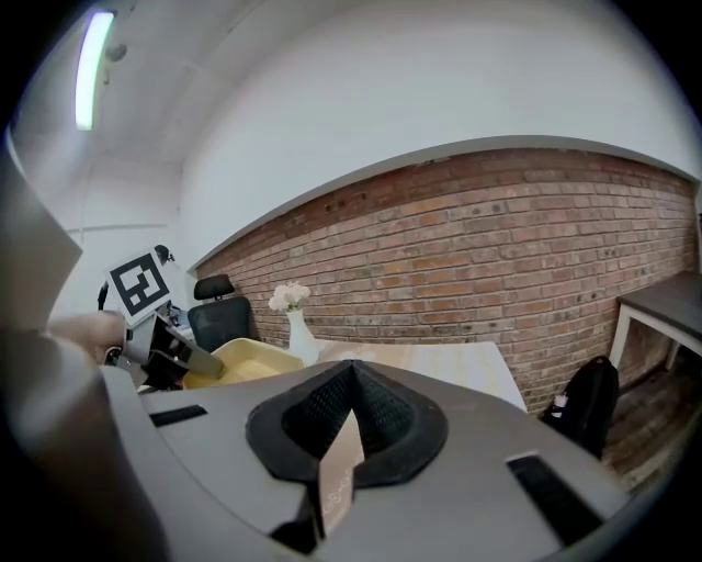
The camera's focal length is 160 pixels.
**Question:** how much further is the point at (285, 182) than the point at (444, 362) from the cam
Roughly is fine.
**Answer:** By about 308 millimeters.

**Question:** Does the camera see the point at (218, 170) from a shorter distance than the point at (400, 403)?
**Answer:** No

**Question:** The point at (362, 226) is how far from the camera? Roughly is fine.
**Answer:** Depth: 745 millimeters.

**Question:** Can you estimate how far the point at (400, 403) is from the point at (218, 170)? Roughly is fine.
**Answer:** Roughly 1801 millimeters in a straight line.

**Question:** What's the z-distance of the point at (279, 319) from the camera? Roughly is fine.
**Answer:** Approximately 1102 millimeters.

